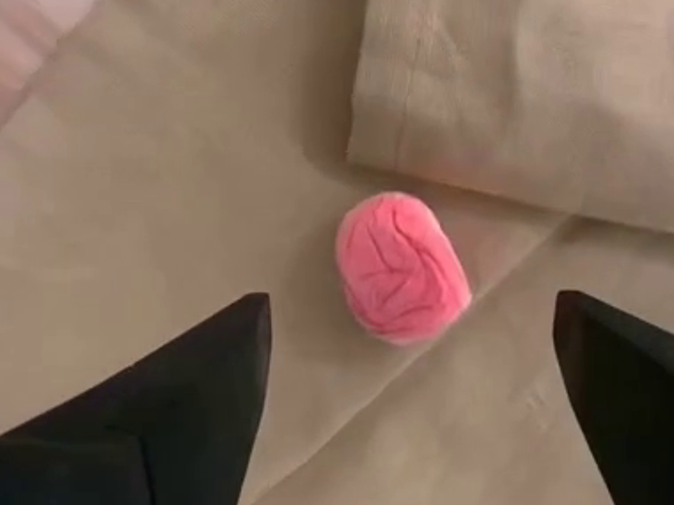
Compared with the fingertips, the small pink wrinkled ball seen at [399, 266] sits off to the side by 0.3 cm left.
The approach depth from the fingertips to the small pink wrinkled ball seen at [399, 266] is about 2.2 cm.
